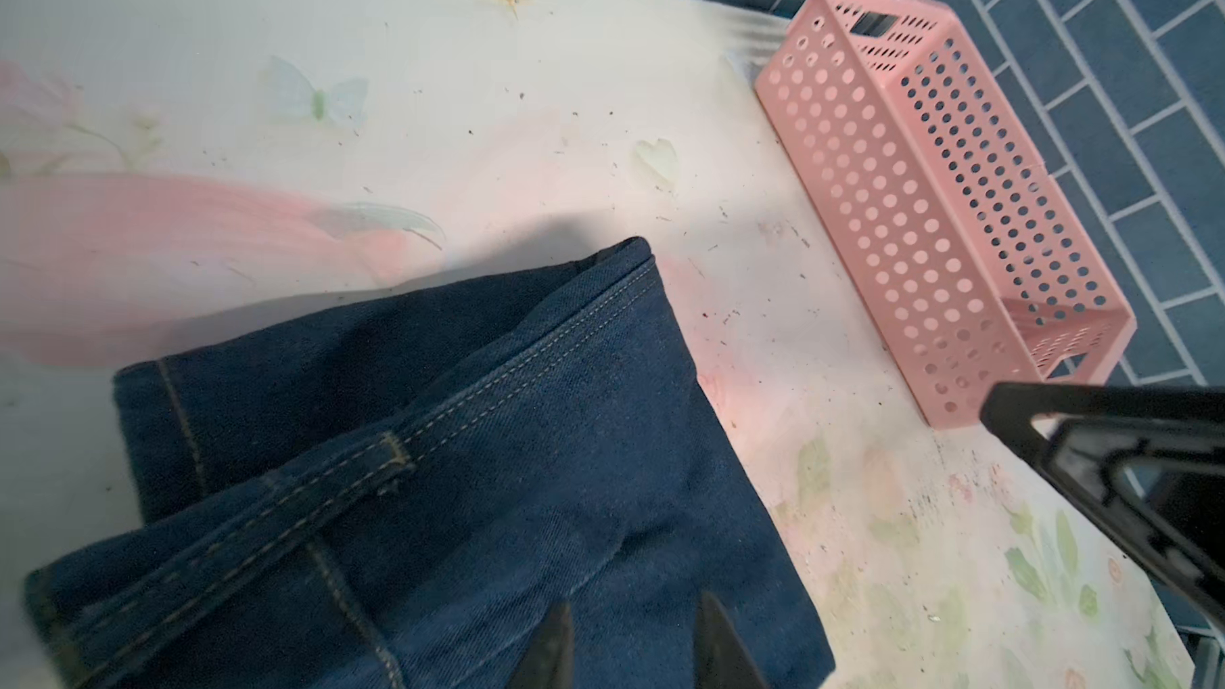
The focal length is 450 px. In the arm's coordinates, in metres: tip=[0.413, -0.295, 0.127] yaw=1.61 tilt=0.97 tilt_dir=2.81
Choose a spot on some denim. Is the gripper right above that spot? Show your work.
Denim: pixel (414, 465)
Where the gripper would land: (518, 594)
Error right in the image ≈ -0.042 m
Error up in the image ≈ 0.035 m
Image right, in the arm's axes = (cos(yaw), sin(yaw)) = (cos(1.61), sin(1.61)) = (-0.039, 0.999)
Image up, in the arm's axes = (-sin(yaw), cos(yaw)) = (-0.999, -0.039)
Move = error right × image right + error up × image up = -0.042 × (-0.039, 0.999) + 0.035 × (-0.999, -0.039) = (-0.033, -0.043) m
Goal = tip + move = (0.413, -0.295) + (-0.033, -0.043) = (0.380, -0.338) m
Length of the move = √((-0.033)² + (-0.043)²) = 0.054 m
Lined up (within 0.02 m)? 0.054 ≥ 0.02, so no
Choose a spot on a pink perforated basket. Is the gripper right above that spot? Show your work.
Pink perforated basket: pixel (973, 262)
Where the gripper would land: (518, 594)
Error right in the image ≈ 0.276 m
Error up in the image ≈ 0.179 m
Image right, in the arm's axes = (cos(yaw), sin(yaw)) = (cos(1.61), sin(1.61)) = (-0.039, 0.999)
Image up, in the arm's axes = (-sin(yaw), cos(yaw)) = (-0.999, -0.039)
Move = error right × image right + error up × image up = 0.276 × (-0.039, 0.999) + 0.179 × (-0.999, -0.039) = (-0.190, 0.269) m
Goal = tip + move = (0.413, -0.295) + (-0.190, 0.269) = (0.223, -0.026) m
Length of the move = √((-0.190)² + 0.269²) = 0.329 m
Lined up (within 0.02 m)? 0.329 ≥ 0.02, so no
